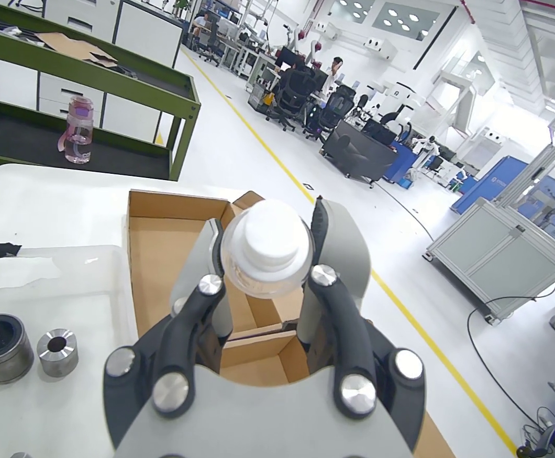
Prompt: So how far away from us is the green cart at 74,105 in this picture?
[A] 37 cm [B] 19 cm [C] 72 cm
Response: [C]

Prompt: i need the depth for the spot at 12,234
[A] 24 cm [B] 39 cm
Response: [B]

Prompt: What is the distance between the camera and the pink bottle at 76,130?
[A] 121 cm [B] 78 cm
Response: [B]

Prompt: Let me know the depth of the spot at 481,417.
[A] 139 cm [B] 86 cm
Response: [A]

